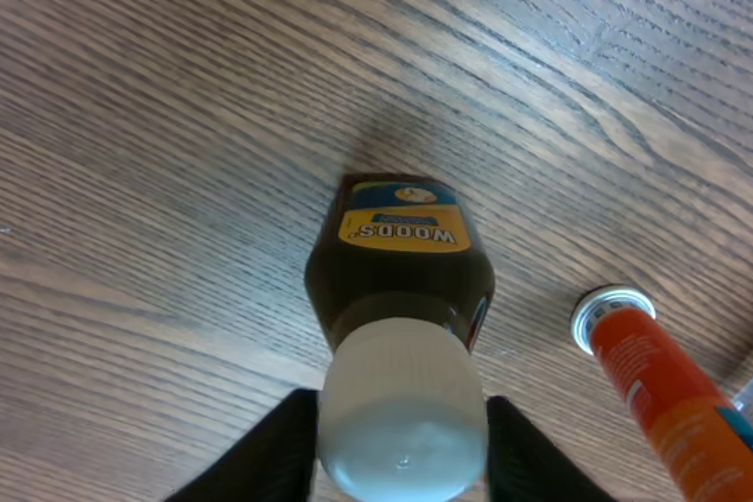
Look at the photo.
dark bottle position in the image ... (400, 265)
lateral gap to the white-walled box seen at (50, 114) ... not found
